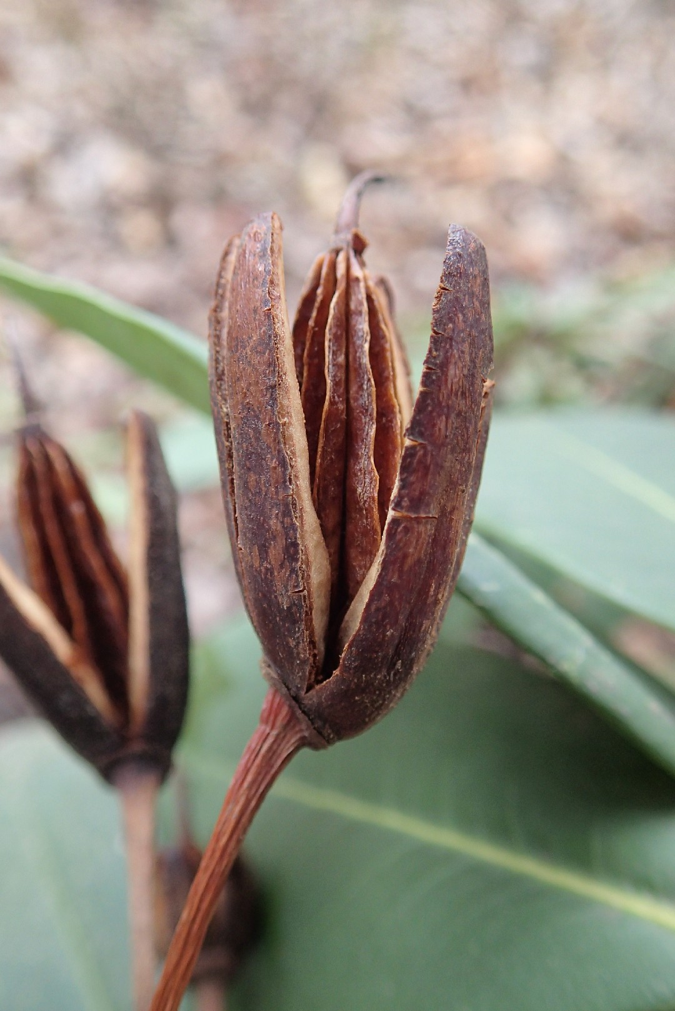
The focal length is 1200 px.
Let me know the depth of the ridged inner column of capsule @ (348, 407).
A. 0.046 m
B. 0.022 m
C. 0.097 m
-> A
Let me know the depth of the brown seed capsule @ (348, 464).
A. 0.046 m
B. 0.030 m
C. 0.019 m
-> A
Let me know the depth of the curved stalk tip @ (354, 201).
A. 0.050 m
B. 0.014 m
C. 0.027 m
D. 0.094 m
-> A
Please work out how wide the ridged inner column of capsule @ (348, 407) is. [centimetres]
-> 0.4 cm
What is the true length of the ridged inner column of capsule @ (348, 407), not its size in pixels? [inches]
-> 0.6 in
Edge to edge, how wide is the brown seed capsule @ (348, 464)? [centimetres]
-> 1.0 cm
